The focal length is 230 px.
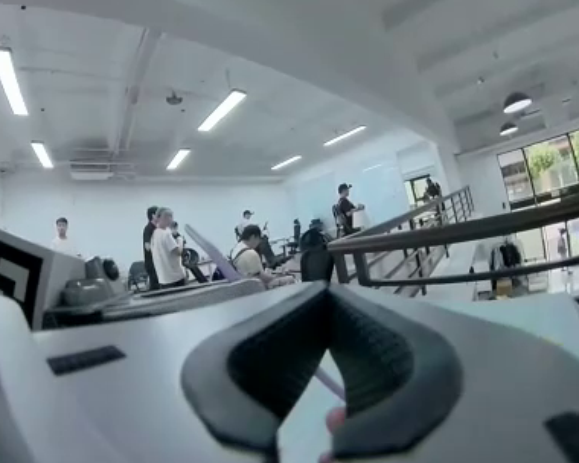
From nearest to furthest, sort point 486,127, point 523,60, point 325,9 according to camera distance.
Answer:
point 325,9 → point 523,60 → point 486,127

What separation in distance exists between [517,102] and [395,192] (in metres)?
3.02

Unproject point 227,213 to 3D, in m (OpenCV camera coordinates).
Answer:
(-1.586, -0.418, 6.003)

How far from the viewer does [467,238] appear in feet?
2.46

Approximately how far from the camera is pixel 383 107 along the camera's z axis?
6.386 feet

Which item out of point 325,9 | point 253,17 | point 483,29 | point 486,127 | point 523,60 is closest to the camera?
point 253,17

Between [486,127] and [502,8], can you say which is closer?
[502,8]

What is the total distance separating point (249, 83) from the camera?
320.0 cm

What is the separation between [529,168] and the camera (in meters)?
3.72

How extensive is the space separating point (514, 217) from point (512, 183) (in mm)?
6054

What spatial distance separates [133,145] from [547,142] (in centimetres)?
1002.7

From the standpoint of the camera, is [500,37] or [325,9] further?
[500,37]

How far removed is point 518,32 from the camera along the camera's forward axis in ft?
5.29

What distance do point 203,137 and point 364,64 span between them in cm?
423.3

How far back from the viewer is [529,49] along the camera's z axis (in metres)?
1.88

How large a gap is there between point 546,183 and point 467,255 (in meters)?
4.00

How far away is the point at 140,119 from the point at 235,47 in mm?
3833

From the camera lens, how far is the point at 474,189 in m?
4.78

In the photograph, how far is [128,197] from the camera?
5.00 meters

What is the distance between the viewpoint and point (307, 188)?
19.872ft

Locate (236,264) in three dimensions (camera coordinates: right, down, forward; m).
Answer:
(-0.523, 0.331, 2.380)

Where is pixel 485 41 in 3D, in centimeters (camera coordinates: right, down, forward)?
(308.1, -291.9, 200.9)

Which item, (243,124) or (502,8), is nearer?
(502,8)
